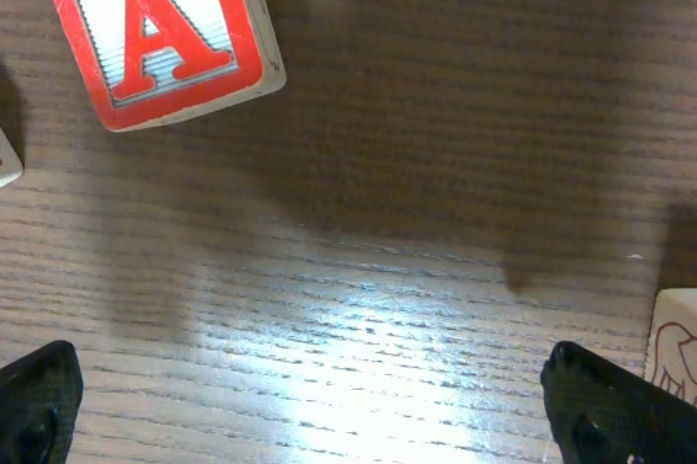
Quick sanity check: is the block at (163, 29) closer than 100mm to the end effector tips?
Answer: Yes
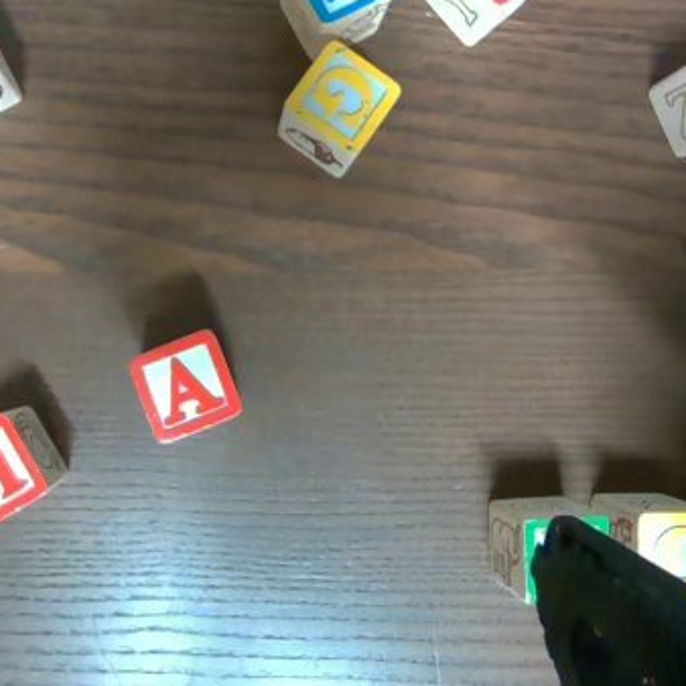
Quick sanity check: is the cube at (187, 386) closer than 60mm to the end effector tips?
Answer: No
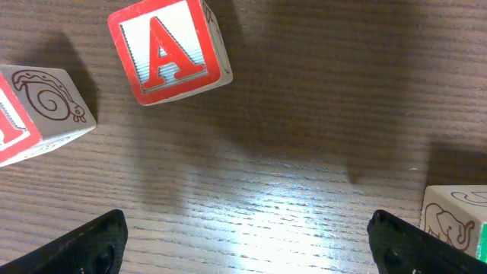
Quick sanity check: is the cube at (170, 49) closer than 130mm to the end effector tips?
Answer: Yes
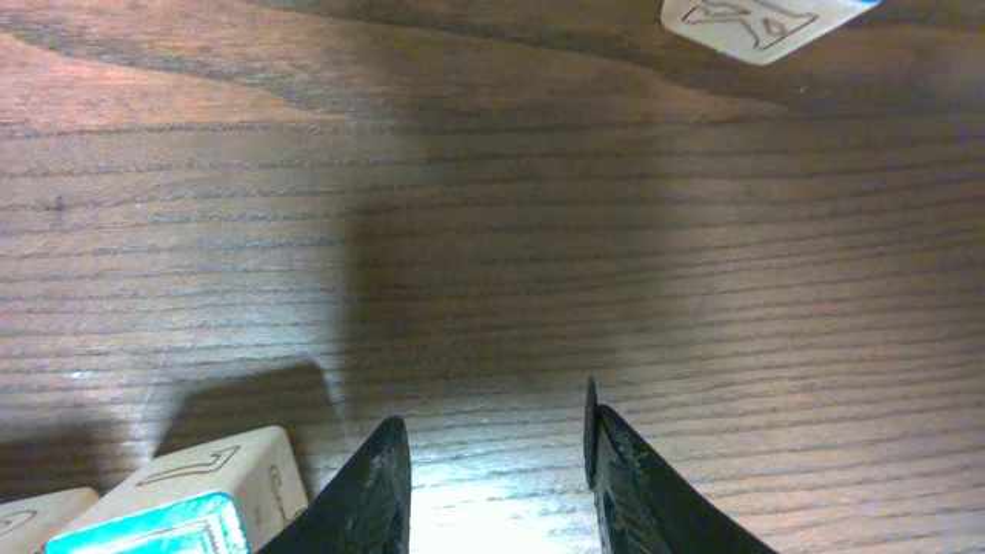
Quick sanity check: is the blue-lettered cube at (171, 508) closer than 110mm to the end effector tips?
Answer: Yes
